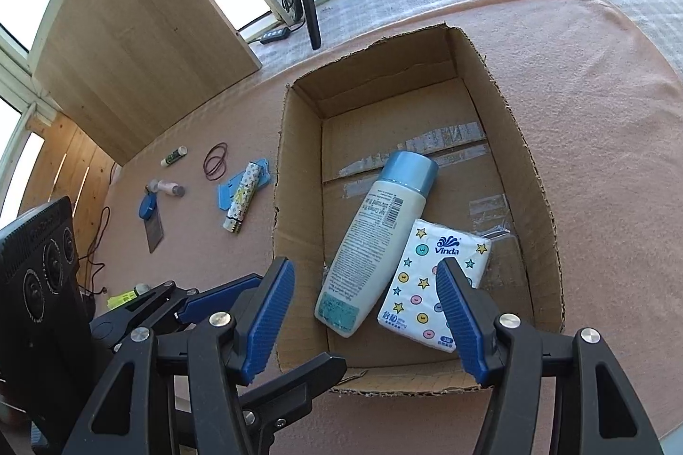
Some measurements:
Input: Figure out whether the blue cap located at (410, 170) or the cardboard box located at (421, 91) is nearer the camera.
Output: blue cap
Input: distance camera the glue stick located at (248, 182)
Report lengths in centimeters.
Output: 30.4
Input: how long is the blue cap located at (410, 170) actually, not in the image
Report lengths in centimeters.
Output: 4.0
